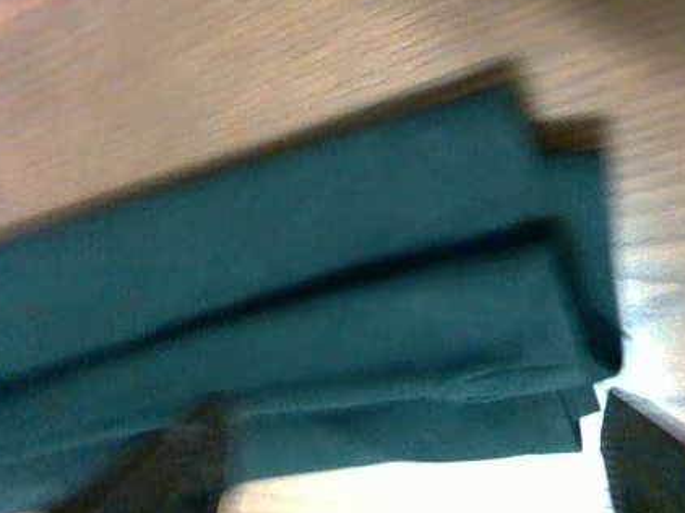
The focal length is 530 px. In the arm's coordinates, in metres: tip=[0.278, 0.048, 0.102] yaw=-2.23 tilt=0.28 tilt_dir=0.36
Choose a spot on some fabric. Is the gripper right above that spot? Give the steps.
Fabric: at (359, 283)
Where the gripper would land: (482, 247)
Offset right in the image ≈ -0.049 m
Offset up in the image ≈ -0.018 m
Image right, in the arm's axes = (cos(yaw), sin(yaw)) = (cos(-2.23), sin(-2.23)) = (-0.612, -0.790)
Image up, in the arm's axes = (-sin(yaw), cos(yaw)) = (0.790, -0.612)
Move = offset right × image right + offset up × image up = -0.049 × (-0.612, -0.790) + (-0.018) × (0.790, -0.612) = (0.016, 0.050) m
Goal = tip + move = (0.278, 0.048) + (0.016, 0.050) = (0.294, 0.098) m
Distance to move = √(0.016² + 0.050²) = 0.052 m
Lined up (within 0.02 m)? 0.052 ≥ 0.02, so no
